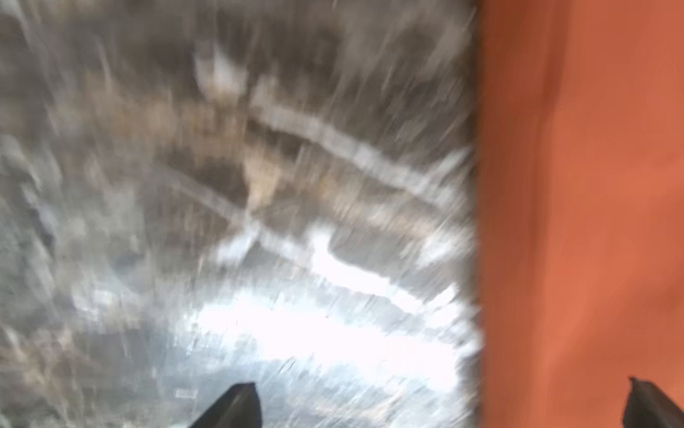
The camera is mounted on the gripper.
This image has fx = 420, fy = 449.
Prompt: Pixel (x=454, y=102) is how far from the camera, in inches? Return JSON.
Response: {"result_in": 6.5}

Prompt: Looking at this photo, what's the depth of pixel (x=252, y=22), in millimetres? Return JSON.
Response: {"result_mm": 150}

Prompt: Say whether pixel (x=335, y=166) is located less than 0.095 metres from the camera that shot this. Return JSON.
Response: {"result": false}

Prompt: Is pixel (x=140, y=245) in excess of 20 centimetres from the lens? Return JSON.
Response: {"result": false}

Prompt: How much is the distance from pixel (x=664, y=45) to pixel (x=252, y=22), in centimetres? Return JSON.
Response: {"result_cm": 15.4}

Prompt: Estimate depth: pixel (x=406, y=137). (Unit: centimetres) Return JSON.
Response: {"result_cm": 16.6}

